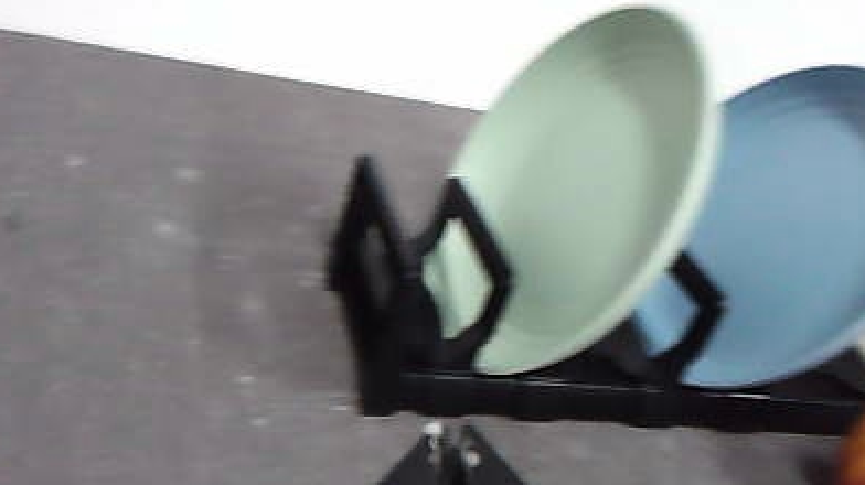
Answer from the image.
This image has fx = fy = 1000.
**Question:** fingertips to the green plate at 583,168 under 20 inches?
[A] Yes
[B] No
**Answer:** A

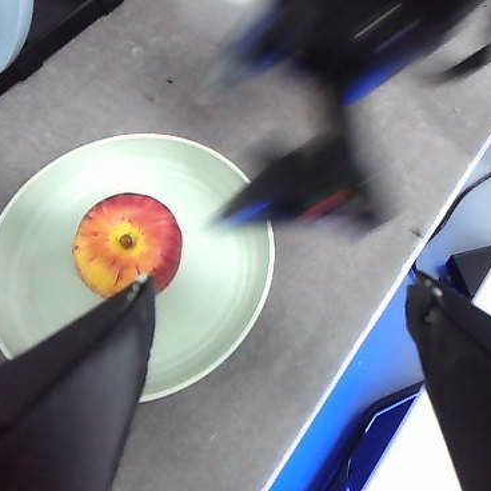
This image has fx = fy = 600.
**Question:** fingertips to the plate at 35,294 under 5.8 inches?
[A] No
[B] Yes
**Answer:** A

